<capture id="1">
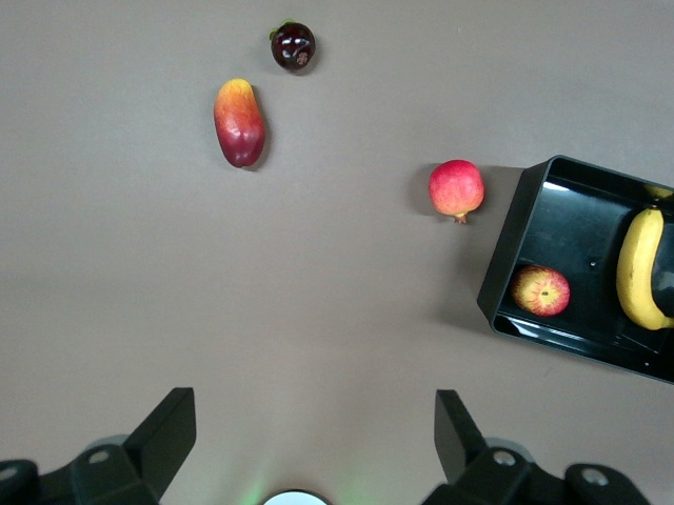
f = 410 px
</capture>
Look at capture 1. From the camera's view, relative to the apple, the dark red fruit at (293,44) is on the left.
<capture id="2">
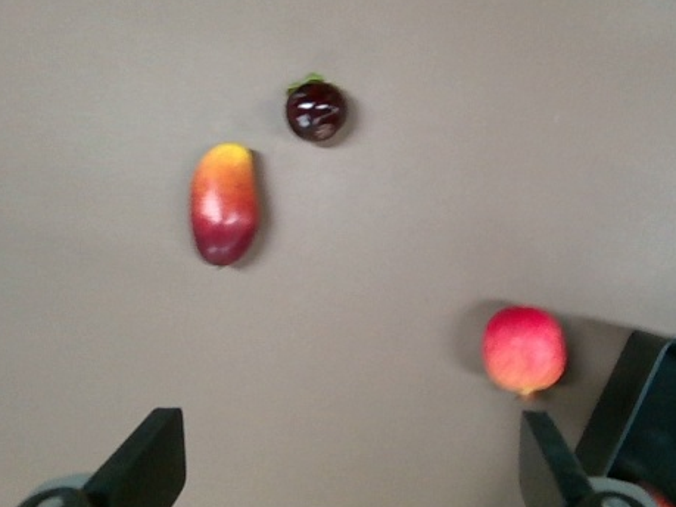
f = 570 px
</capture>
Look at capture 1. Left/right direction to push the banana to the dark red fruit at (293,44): left.
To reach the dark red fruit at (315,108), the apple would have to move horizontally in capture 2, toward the left.
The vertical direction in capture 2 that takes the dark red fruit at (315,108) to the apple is down.
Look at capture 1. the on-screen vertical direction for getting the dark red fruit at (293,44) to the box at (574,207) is down
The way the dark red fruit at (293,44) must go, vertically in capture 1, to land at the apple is down.
